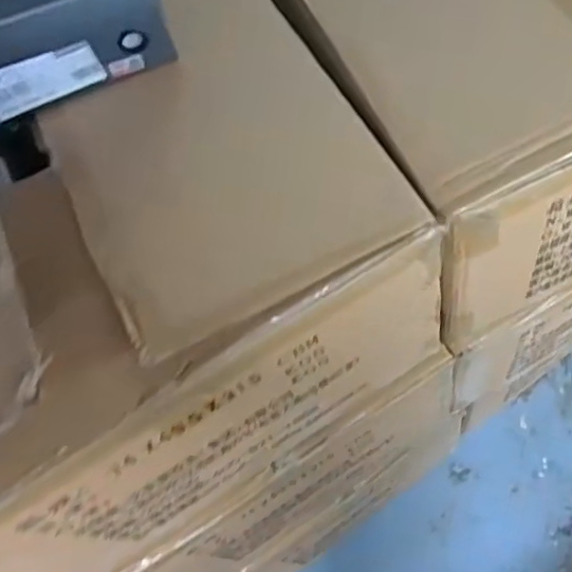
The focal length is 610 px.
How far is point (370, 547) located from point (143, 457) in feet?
2.926

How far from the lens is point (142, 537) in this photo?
695mm

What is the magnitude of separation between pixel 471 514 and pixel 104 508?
907 mm

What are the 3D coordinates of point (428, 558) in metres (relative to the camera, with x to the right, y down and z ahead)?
(0.300, 0.548, 1.247)

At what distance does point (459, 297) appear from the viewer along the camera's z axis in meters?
0.647

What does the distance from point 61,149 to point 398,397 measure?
0.472 m

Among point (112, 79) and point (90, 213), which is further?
point (112, 79)

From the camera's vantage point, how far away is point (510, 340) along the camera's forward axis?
82.3 cm

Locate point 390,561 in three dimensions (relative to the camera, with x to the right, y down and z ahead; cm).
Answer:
(22.5, 55.3, 126.3)

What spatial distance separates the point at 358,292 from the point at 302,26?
0.982ft

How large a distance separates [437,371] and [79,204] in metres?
0.471

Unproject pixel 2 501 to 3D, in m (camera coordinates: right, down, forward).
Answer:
(-0.181, 0.142, 0.477)

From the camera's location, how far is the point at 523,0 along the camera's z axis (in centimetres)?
62.5

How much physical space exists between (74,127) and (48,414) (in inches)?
10.31

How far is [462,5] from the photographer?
704 mm

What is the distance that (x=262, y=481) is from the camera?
76.2 centimetres

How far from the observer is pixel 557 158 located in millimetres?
487

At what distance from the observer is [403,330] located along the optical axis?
2.096 feet

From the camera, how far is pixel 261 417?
61.4 cm
